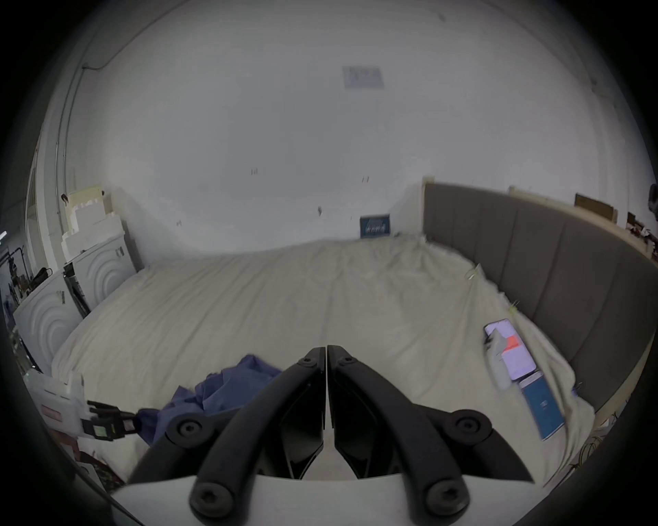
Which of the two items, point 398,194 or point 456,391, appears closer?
point 456,391

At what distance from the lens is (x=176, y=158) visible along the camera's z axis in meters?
0.889

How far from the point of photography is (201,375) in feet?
1.107

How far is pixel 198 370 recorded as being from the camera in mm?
348

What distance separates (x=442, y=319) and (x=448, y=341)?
7.1 centimetres

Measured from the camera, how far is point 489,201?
0.454 meters

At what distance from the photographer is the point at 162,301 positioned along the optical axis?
626 mm

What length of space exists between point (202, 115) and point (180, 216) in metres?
0.687

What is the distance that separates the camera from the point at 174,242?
1.127m

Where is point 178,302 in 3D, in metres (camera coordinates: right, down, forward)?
(-0.603, 0.155, 0.613)

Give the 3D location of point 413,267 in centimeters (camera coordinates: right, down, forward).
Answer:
(30.6, 1.3, 66.9)

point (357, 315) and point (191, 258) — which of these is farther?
point (191, 258)

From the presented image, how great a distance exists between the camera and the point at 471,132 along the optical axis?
0.839m

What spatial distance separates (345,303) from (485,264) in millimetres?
475

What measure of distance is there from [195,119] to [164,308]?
3.654 feet

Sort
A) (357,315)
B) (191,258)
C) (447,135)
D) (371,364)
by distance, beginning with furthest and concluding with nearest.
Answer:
(191,258)
(447,135)
(357,315)
(371,364)

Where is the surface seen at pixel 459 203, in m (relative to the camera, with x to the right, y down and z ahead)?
(0.502, -0.233, 0.624)

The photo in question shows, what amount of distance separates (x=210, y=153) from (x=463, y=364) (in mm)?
1441

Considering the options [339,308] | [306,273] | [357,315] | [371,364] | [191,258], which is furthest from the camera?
[191,258]

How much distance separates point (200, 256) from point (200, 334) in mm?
923

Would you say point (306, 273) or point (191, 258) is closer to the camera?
point (306, 273)

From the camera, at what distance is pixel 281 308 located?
0.555m

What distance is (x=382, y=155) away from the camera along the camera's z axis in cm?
94.7
